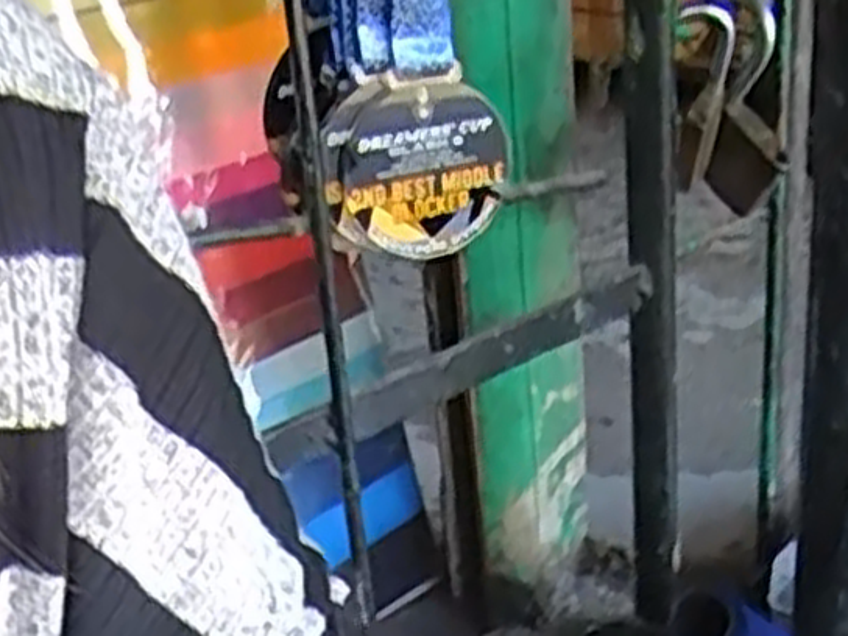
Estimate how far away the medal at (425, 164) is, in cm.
51.8
